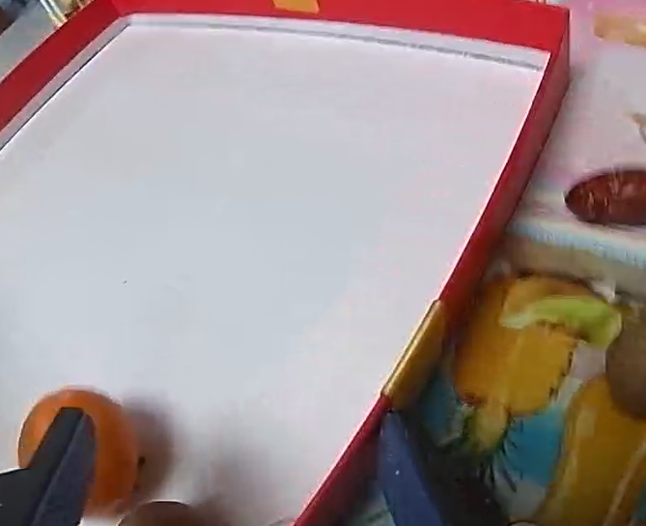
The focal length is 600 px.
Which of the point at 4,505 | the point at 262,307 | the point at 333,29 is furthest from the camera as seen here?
the point at 333,29

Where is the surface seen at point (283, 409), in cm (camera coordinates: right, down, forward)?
(-1.0, 3.9, 15.7)

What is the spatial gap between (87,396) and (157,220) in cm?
8.6

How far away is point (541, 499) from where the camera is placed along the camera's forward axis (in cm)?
12.7

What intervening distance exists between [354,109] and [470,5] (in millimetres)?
62

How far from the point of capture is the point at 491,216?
0.511 ft

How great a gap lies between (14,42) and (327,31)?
10.887ft

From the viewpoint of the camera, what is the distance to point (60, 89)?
0.297 metres

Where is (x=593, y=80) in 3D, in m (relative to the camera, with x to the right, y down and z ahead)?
(0.106, -0.069, 0.206)

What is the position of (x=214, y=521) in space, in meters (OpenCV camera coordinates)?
(-0.026, 0.067, 0.143)

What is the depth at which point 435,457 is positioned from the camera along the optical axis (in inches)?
3.89

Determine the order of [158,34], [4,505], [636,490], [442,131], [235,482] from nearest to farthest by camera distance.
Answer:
[4,505]
[636,490]
[235,482]
[442,131]
[158,34]

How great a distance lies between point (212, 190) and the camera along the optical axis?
214mm

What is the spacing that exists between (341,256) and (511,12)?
4.46 inches

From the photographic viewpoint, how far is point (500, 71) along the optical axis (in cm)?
21.4

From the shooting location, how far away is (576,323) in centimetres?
15.2

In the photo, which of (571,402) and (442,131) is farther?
(442,131)

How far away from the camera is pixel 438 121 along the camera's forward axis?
0.675ft

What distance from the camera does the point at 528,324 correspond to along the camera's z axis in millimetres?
157

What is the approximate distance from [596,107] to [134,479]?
0.640 ft

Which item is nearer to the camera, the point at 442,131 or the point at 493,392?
the point at 493,392

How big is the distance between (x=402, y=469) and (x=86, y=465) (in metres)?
0.060
